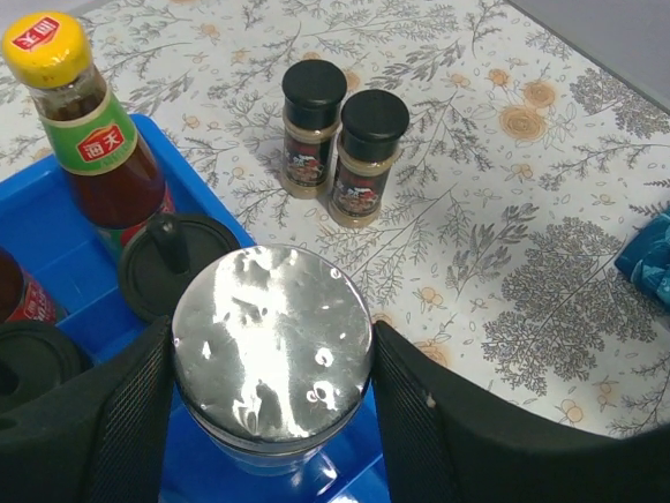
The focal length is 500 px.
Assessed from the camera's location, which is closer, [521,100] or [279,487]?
[279,487]

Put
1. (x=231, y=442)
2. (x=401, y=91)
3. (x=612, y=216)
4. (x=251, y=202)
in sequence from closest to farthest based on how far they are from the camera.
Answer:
(x=231, y=442) < (x=251, y=202) < (x=612, y=216) < (x=401, y=91)

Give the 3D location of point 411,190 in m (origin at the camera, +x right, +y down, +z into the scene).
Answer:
(0.060, -0.048, 0.408)

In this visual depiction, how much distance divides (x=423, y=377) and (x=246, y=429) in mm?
45

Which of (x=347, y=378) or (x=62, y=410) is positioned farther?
(x=347, y=378)

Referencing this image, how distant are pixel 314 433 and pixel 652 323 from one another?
0.344m

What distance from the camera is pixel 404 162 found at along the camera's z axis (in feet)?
1.382

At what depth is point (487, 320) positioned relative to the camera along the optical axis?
36.2cm

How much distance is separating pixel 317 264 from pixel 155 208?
168mm

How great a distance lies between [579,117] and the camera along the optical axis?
462 millimetres

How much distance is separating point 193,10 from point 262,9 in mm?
69

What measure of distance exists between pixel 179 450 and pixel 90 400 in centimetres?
24.0

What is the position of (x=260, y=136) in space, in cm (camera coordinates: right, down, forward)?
(-6.4, -9.7, 42.0)

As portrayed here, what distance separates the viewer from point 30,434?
2.43 inches

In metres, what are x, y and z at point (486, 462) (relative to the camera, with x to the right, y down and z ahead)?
(0.019, 0.027, 0.065)

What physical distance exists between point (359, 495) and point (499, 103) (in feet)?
1.149

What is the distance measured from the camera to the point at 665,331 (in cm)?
37.1

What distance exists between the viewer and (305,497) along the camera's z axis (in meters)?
0.290

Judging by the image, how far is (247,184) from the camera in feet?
1.300

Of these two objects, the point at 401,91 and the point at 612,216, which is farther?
the point at 401,91

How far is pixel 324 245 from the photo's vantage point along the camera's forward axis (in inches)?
14.85

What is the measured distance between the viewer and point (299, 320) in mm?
130

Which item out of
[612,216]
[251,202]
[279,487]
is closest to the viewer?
[279,487]
